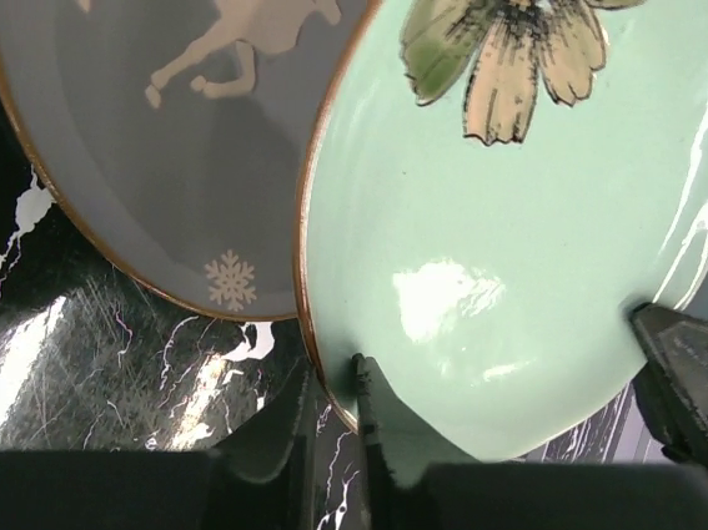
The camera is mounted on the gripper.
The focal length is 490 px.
### How far forward is the grey snowflake plate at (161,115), measured from the fingertips along where the gripper points?
A) 0.078 m
B) 0.142 m
A) 0.078 m

### Is it a move to the right to line the TCP up with the grey snowflake plate?
A) Yes
B) No
B) No

